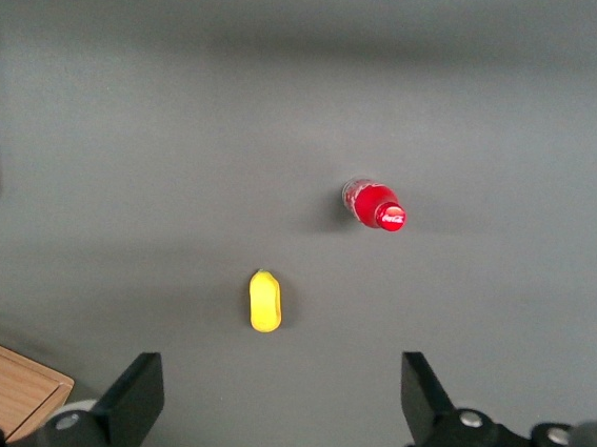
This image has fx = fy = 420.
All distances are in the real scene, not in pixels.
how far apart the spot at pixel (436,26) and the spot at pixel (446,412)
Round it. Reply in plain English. Roughly 57 centimetres.
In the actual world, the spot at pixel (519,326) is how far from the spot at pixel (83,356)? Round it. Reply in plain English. My estimate is 66 centimetres.
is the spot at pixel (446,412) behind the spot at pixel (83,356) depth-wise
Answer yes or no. No.
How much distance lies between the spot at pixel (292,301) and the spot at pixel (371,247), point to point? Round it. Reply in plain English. roughly 14 centimetres
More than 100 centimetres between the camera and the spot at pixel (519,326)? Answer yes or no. No.
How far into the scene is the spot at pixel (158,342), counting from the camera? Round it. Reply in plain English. 65 centimetres or so.
